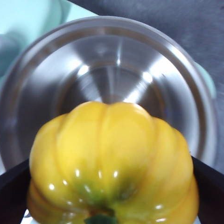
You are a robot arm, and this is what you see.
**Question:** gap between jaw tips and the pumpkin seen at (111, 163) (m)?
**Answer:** About 0.049 meters from the pumpkin seen at (111, 163).

